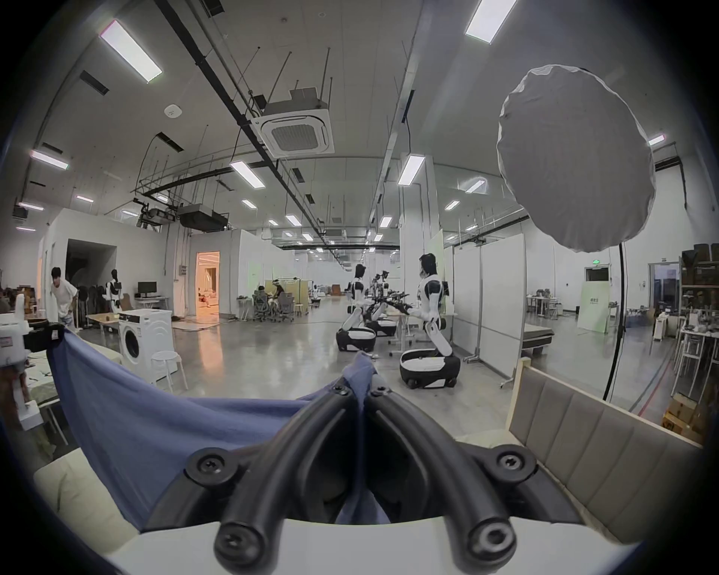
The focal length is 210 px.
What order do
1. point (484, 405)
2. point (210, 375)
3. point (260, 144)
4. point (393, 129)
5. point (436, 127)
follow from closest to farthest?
point (484, 405) → point (210, 375) → point (260, 144) → point (393, 129) → point (436, 127)

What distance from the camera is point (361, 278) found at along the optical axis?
13.060 ft

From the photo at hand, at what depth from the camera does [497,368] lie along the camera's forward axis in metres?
2.413

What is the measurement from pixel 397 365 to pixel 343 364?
851 millimetres

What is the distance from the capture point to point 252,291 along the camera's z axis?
24.320ft

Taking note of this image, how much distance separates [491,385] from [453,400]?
0.658m

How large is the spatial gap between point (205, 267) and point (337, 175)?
6.086 metres

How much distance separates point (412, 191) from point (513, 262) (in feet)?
15.347

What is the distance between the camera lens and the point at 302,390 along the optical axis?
2326 mm

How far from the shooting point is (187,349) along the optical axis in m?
3.133

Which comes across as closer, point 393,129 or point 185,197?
point 393,129

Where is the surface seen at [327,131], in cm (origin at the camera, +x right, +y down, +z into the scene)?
(-45.1, -216.5, 243.8)

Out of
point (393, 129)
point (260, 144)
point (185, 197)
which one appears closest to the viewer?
point (260, 144)

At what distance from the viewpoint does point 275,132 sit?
2.300 m

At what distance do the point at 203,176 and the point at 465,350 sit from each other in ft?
21.949

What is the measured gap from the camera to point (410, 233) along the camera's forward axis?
19.877ft

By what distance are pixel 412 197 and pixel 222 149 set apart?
18.782 ft

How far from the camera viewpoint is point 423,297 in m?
2.409

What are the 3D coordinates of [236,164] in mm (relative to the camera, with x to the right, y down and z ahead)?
(-2313, -2315, 3161)

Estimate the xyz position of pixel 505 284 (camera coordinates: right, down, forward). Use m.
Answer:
(1.887, -0.043, 2.343)

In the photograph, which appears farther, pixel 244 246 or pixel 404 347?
pixel 244 246

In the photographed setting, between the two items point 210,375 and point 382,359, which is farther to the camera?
point 382,359

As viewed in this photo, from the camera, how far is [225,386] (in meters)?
2.172
